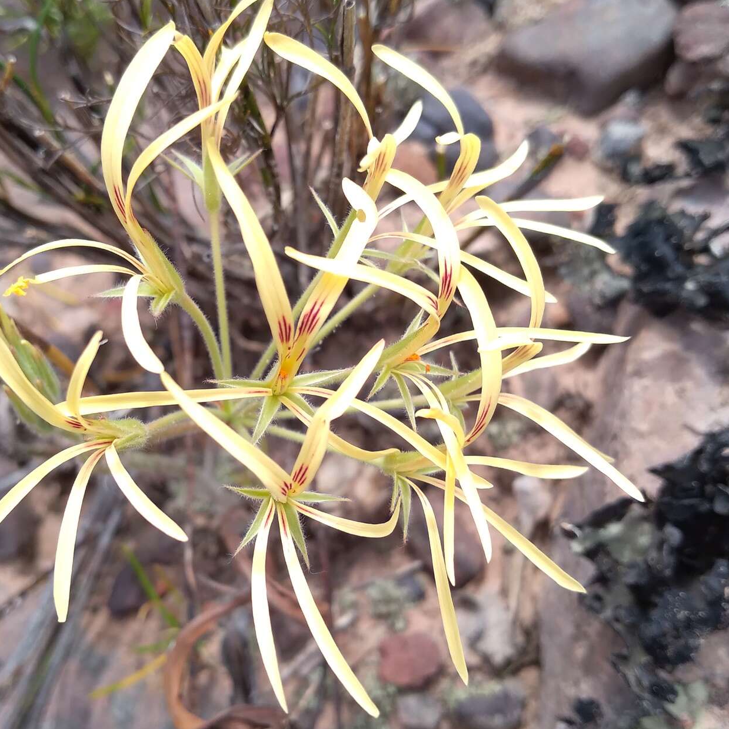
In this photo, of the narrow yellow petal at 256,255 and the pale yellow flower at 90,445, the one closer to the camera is the narrow yellow petal.
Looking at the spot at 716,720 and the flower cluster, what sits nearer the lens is the flower cluster.
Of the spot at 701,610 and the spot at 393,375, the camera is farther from the spot at 701,610.
